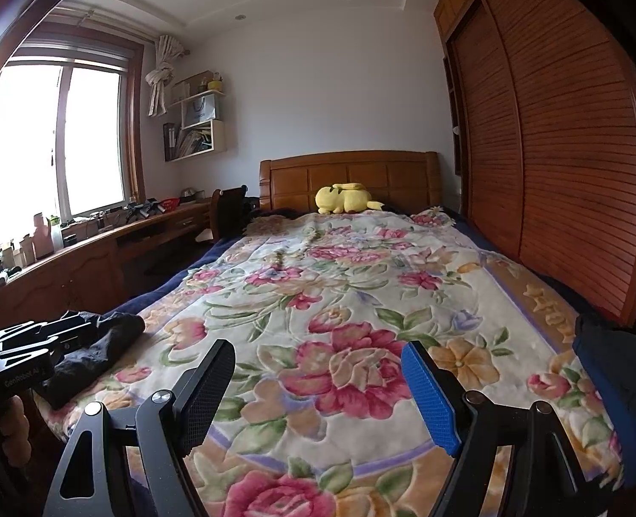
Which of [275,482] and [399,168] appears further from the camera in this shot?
[399,168]

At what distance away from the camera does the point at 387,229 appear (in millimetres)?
1411

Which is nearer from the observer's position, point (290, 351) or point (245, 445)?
point (245, 445)

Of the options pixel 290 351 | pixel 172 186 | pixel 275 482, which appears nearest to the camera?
pixel 275 482

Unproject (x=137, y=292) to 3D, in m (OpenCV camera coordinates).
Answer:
(-1.111, 0.192, 1.345)

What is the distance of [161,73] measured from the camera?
4.740 ft

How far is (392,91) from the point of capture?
172.5 cm

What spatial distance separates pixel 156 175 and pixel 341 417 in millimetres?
2295

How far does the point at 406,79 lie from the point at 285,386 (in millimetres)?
2208

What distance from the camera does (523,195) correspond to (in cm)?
83.3

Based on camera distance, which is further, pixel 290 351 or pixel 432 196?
pixel 432 196

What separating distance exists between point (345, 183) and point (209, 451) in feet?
6.178

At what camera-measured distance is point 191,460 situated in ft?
0.840

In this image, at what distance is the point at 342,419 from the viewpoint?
345 mm

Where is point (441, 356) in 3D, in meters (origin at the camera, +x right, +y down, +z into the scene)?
(0.244, 0.190, 0.456)

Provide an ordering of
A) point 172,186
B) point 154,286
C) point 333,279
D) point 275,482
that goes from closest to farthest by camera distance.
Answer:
1. point 275,482
2. point 333,279
3. point 154,286
4. point 172,186

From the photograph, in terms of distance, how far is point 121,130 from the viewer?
1459mm

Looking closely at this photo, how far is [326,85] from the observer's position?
180.3 centimetres

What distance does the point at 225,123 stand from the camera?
2018mm

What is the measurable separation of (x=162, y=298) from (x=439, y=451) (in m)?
0.936

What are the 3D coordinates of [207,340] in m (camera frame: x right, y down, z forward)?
(-0.266, 0.194, 0.576)

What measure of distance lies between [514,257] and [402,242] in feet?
1.783

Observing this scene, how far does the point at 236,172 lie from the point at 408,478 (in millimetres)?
2334
